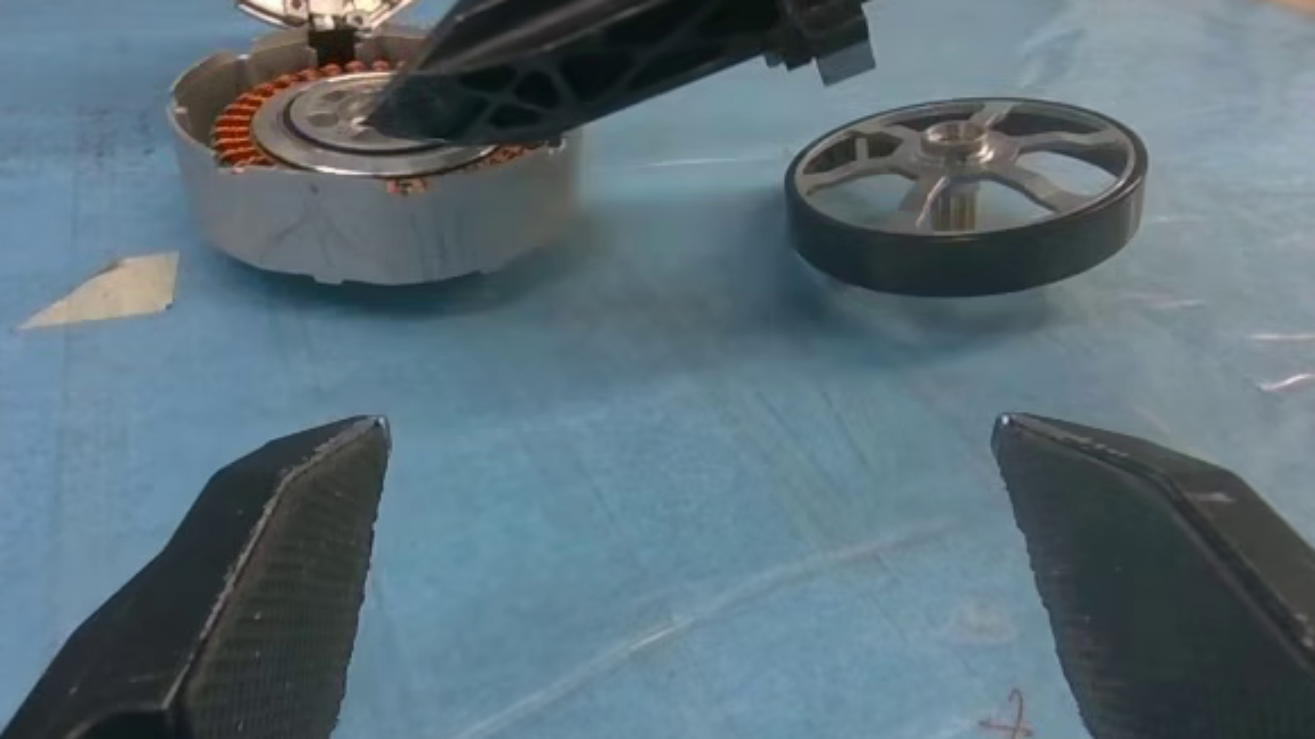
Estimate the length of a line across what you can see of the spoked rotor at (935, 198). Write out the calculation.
Real size ≈ 7.8 cm
Edge pixels: (785, 198), (1143, 198)
Size in pixels = 1143 − 785 = 358 px
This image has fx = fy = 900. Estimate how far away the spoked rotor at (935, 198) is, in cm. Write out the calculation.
Distance = focal length × real size / size in pixels = 900 × 7.8 / 358 = 19.6 cm
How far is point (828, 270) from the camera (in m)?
0.211
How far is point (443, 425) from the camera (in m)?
0.168
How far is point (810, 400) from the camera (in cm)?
18.0
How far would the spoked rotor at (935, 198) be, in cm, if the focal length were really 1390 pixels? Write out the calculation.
Distance = focal length × real size / size in pixels = 1390 × 7.8 / 358 = 30.3 cm
